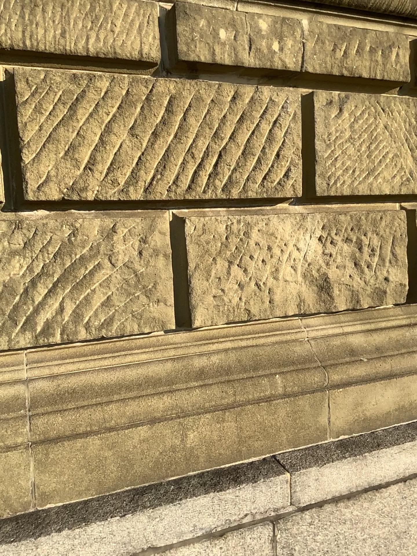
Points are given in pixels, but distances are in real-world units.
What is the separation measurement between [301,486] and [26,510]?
99 cm

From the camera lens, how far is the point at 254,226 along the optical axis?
1.90 metres

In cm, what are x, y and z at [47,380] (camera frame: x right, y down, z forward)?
(-58, 39, 167)

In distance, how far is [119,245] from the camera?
170 cm

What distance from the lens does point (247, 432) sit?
182cm

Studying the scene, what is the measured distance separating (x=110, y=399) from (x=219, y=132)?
1.09 metres

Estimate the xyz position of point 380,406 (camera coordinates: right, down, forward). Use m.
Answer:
(0.77, 0.60, 2.05)

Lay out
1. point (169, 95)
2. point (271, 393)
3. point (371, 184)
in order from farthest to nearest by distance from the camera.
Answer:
point (371, 184) > point (271, 393) > point (169, 95)

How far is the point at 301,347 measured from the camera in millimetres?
2021

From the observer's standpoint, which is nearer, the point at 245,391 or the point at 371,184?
the point at 245,391

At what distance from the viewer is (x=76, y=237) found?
1.64m

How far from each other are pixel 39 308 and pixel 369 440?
1.41 m

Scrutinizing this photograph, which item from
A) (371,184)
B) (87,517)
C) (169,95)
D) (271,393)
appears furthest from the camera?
(371,184)

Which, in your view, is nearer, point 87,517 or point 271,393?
point 87,517

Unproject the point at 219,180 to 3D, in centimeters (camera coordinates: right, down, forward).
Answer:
(5, -36, 182)

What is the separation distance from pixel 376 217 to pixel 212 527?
1455 mm

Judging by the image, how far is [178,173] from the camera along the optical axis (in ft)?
5.78

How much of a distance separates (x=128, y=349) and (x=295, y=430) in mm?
763

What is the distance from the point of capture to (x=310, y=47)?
1.91 metres

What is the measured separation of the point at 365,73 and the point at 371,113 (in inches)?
6.6

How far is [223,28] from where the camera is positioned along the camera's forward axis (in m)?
1.77

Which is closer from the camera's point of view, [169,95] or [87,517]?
[87,517]

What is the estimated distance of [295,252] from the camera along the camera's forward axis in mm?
1981
